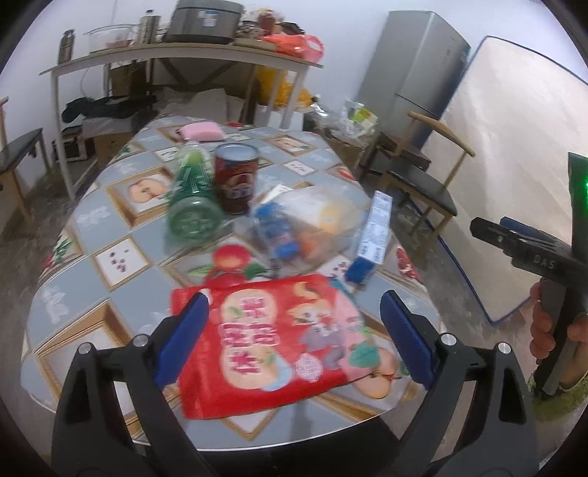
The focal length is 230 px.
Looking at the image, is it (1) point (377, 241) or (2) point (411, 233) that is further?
(2) point (411, 233)

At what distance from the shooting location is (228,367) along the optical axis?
168mm

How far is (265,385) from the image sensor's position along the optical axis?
0.163 meters

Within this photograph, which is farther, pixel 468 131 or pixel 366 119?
pixel 366 119

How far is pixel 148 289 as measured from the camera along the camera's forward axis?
20.7 centimetres

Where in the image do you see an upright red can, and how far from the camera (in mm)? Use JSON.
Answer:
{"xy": [235, 176], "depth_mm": 286}

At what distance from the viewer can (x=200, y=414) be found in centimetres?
13.3

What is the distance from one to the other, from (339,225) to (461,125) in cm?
174.2

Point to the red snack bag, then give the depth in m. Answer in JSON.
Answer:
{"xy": [272, 345], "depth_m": 0.193}

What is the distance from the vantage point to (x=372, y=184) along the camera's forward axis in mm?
1687

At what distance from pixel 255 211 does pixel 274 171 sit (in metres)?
0.206

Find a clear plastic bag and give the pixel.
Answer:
(305, 224)

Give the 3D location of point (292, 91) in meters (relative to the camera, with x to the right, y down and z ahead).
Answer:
(-0.010, -0.529, 0.720)

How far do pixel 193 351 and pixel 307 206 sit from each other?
0.750 ft

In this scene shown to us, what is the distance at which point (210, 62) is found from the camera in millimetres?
1201

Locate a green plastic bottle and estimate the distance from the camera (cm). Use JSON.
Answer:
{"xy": [195, 198], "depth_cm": 23.1}

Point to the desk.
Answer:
(92, 228)

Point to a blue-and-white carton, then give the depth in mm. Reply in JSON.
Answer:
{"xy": [371, 235], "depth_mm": 313}

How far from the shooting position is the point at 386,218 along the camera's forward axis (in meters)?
0.352

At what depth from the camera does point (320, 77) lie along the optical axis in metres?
1.763

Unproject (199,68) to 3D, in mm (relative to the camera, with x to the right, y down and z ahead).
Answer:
(-705, -1218, 1213)

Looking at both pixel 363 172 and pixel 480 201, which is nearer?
pixel 480 201

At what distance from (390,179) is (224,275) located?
90.4 cm
